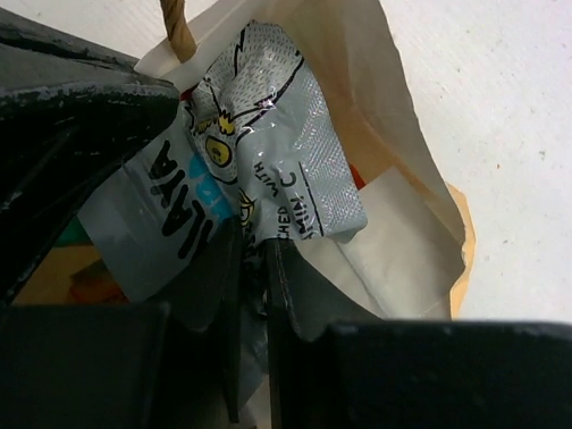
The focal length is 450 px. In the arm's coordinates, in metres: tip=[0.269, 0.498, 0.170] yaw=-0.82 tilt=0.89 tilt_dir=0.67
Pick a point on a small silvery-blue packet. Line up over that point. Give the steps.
Small silvery-blue packet: pixel (277, 141)
Going straight down, the gripper lands at: (254, 229)
Gap right in the image ≈ 0.003 m
Gap up in the image ≈ 0.027 m
Image right, in the arm's axes = (cos(yaw), sin(yaw)) = (cos(-0.82), sin(-0.82)) = (0.682, -0.731)
Image up, in the arm's axes = (-sin(yaw), cos(yaw)) = (0.731, 0.682)
Move = gap right · image right + gap up · image up = 0.003 · (0.682, -0.731) + 0.027 · (0.731, 0.682) = (0.022, 0.016) m
Target = tip + move = (0.269, 0.498) + (0.022, 0.016) = (0.291, 0.514) m
Distance to move = √(0.022² + 0.016²) = 0.027 m
Lined up already (within 0.02 m)? 0.027 ≥ 0.02, so no
